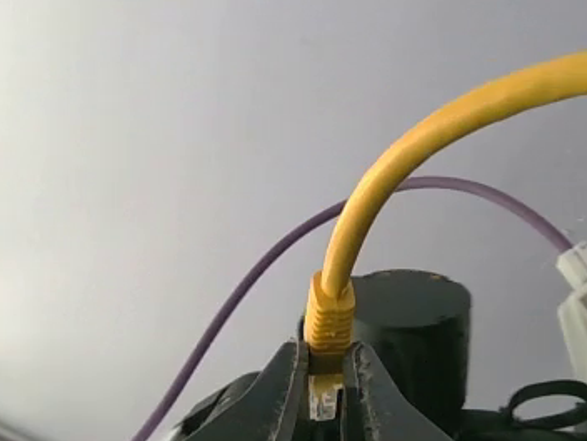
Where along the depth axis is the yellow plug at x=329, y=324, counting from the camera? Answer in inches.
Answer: 5.3 inches
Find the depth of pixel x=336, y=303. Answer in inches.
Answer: 5.2 inches
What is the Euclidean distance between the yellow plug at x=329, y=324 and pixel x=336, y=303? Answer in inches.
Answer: 0.2 inches
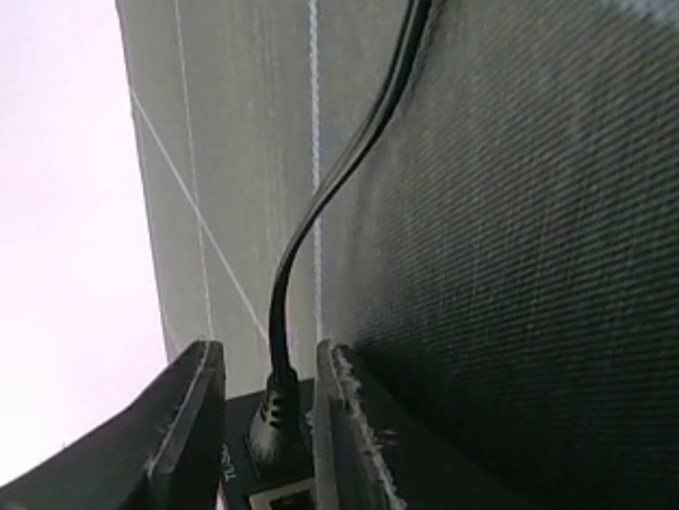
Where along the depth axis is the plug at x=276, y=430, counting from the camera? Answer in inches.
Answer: 6.1 inches
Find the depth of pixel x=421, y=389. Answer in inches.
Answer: 4.8 inches
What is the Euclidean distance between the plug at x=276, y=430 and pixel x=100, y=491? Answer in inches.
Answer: 3.1 inches
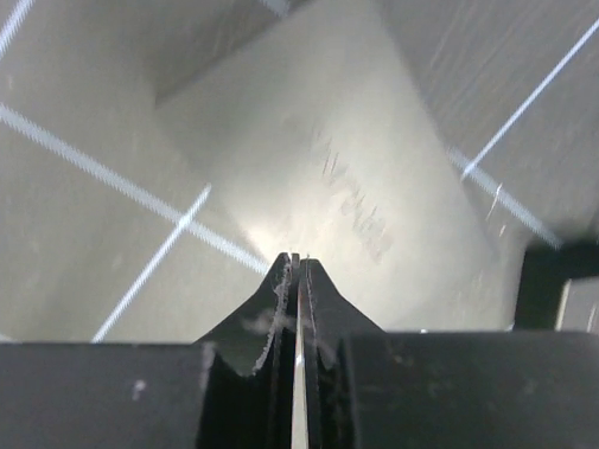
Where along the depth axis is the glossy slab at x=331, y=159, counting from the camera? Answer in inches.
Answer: 8.0 inches
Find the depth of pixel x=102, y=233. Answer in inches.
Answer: 9.0 inches
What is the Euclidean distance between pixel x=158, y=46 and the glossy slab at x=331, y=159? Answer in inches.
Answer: 3.5 inches
